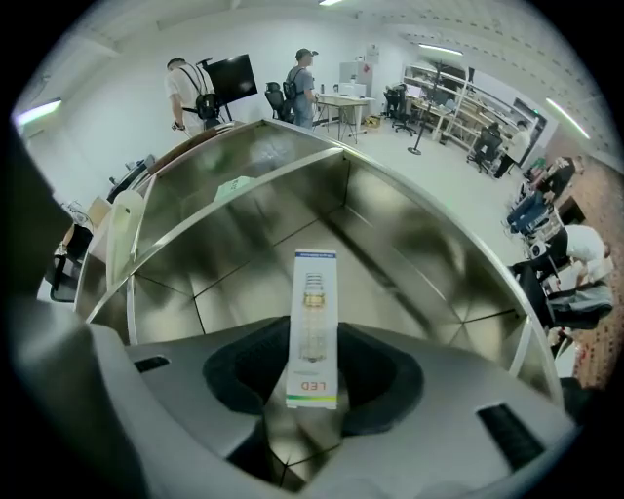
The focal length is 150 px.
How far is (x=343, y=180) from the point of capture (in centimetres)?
15.3

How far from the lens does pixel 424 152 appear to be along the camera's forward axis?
2138 millimetres

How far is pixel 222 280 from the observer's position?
145 millimetres

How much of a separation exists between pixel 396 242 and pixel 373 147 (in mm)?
2957

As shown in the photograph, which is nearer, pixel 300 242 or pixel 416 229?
pixel 416 229

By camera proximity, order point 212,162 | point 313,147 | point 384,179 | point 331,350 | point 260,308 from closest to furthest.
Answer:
point 331,350
point 384,179
point 260,308
point 313,147
point 212,162

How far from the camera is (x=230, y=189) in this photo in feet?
0.651

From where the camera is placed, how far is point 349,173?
0.146m

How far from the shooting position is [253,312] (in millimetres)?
131

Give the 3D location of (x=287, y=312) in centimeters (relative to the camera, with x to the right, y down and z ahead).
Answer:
(-2.4, 6.4, 13.1)

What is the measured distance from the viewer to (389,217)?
13.0 cm

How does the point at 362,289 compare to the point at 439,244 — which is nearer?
the point at 439,244

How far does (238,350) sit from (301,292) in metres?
0.059

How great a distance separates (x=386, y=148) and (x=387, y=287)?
305.6cm

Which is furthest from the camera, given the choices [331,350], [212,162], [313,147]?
[212,162]

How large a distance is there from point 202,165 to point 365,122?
4.142 metres

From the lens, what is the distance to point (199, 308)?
13.1 centimetres

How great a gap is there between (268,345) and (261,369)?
0.051 ft

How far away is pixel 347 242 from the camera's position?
0.527 feet

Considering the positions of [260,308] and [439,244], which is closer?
[439,244]

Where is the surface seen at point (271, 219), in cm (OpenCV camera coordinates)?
(-3.8, -2.4, 13.5)

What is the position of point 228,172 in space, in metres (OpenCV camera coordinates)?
(-0.162, -0.142, 0.244)

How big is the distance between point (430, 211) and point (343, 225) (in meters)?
0.096
